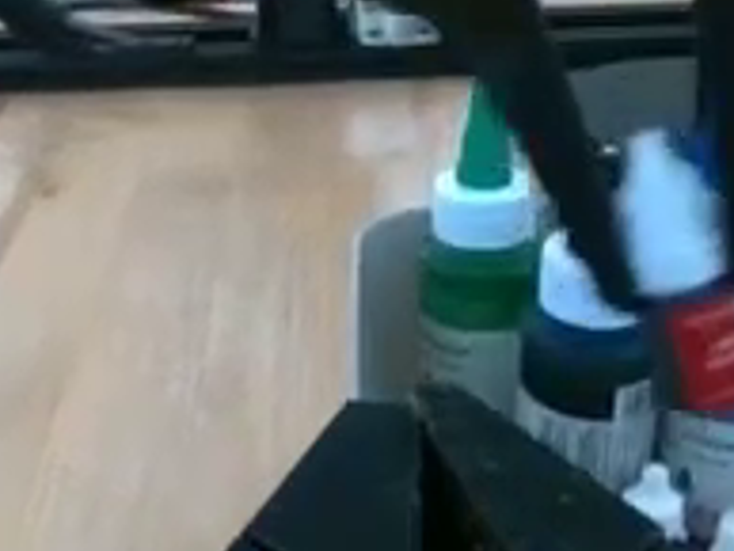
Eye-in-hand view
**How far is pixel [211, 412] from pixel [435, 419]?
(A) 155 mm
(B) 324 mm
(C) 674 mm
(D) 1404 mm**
B

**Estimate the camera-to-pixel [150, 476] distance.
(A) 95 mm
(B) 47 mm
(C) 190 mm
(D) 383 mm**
D

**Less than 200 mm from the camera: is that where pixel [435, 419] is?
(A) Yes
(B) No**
A

